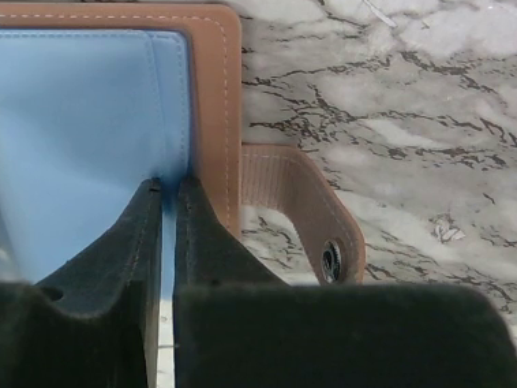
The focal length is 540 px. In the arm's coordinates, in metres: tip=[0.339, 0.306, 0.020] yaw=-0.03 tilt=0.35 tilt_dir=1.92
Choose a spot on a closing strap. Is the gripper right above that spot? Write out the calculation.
Closing strap: at (281, 181)
Where the gripper would land: (175, 190)
Gap right in the picture: about 0.029 m
Gap up in the picture: about 0.001 m
Picture right, in the arm's axes = (cos(yaw), sin(yaw)) = (cos(-0.03), sin(-0.03)) = (1.000, -0.030)
Picture up, in the arm's axes = (-sin(yaw), cos(yaw)) = (0.030, 1.000)
Move = gap right * picture right + gap up * picture up = 0.029 * (1.000, -0.030) + 0.001 * (0.030, 1.000) = (0.029, 0.000) m
New position = tip + move = (0.339, 0.306) + (0.029, 0.000) = (0.368, 0.306) m
Distance to move = sqrt(0.029^2 + 0.000^2) = 0.029 m
Lined up (within 0.02 m)? 0.029 >= 0.02, so no
